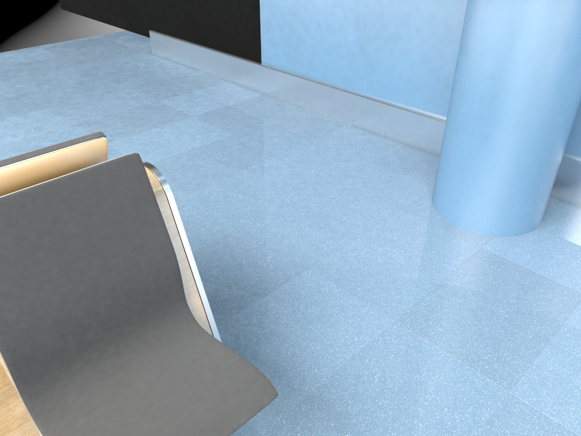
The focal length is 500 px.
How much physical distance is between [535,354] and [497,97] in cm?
111

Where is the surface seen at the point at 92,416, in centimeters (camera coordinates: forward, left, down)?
(126, 49, 50)

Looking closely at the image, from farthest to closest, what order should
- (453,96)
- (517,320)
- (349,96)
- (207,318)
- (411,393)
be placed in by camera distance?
(349,96) → (453,96) → (517,320) → (411,393) → (207,318)

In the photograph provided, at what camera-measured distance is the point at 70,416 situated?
4.14 feet

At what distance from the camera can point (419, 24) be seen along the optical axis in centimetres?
316

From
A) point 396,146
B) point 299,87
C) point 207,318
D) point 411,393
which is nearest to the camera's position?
point 207,318

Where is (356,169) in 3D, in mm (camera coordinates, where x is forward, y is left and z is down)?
(3228, -420, -311)

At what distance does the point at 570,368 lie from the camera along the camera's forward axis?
1876 mm

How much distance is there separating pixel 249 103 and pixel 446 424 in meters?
3.18

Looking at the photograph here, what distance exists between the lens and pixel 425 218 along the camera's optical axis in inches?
108

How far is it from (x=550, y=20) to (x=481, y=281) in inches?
44.6

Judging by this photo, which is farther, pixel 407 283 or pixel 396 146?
pixel 396 146

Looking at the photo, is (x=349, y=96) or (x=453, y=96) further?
(x=349, y=96)

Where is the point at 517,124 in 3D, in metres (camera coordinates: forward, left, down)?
(2.27, -1.02, -0.42)

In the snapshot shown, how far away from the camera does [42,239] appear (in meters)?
1.22

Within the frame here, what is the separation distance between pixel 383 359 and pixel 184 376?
86 cm

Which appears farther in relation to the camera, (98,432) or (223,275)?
(223,275)

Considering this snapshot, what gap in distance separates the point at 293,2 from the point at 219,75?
124 centimetres

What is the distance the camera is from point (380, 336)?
201 cm

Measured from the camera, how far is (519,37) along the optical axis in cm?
210

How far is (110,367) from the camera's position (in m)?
1.37

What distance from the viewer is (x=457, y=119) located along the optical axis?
2475 millimetres

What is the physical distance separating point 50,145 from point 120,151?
534 millimetres
